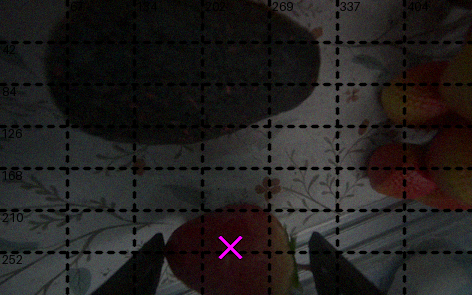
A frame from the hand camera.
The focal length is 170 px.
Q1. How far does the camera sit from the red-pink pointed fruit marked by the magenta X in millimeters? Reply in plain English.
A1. Roughly 86 mm.

